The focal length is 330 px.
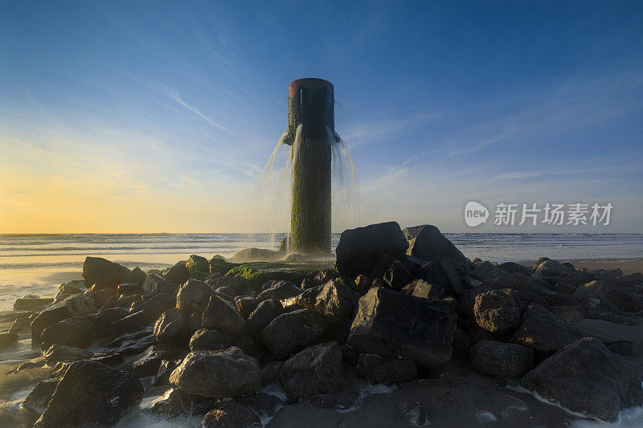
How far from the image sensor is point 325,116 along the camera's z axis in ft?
19.4

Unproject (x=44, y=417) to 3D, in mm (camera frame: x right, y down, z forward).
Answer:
(-1902, 1402, 2250)

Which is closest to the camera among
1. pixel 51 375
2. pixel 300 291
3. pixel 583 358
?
pixel 583 358

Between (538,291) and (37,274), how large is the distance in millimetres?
14216

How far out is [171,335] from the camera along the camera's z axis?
3.24m

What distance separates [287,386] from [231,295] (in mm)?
2290

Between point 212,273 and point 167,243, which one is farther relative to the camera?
point 167,243

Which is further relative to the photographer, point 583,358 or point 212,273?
point 212,273

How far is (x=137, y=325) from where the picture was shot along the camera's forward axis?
396 centimetres

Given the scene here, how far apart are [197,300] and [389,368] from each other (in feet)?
6.83

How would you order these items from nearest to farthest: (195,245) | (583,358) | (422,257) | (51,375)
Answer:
1. (583,358)
2. (51,375)
3. (422,257)
4. (195,245)

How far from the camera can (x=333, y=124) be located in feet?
20.1

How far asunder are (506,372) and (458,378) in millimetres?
381

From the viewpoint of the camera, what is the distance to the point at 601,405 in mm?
2205

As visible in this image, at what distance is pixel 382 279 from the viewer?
3.80 m

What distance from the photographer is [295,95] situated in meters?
6.05

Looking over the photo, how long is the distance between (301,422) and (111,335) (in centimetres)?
294

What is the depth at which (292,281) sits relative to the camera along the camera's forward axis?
15.2 feet

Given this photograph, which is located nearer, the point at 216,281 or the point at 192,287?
the point at 192,287

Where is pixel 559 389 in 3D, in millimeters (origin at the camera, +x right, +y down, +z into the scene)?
(1721, 1265, 2365)

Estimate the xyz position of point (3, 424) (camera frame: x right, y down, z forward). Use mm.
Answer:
(-2295, 1520, 2365)

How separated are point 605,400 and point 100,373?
360 centimetres

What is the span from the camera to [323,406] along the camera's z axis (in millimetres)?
2373
